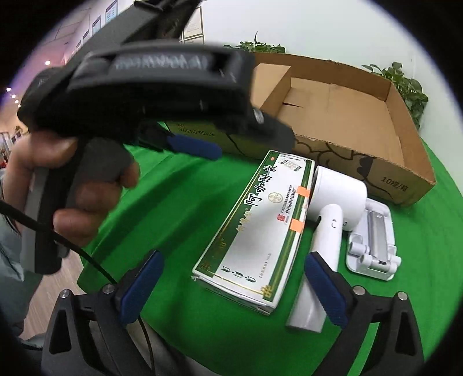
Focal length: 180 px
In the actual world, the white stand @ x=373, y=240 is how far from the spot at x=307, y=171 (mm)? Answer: 94 millimeters.
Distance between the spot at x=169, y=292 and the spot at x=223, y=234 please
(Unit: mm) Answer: 71 millimeters.
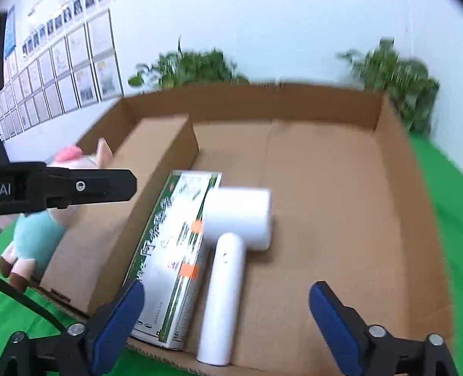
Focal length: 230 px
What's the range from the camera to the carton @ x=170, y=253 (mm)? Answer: 199 millimeters.
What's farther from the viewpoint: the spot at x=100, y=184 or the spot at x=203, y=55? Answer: The spot at x=203, y=55.
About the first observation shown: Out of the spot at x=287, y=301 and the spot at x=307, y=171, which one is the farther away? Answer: The spot at x=307, y=171.
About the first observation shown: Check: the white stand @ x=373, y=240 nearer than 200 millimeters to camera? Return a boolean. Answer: True
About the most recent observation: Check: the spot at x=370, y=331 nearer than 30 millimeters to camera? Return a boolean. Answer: False
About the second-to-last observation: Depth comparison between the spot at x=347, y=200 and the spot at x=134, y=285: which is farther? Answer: The spot at x=347, y=200.
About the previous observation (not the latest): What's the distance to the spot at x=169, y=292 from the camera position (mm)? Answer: 126 millimeters.
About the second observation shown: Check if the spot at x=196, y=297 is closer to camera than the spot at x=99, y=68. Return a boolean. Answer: True
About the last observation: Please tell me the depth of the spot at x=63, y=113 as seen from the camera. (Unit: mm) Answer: 1428 millimeters.
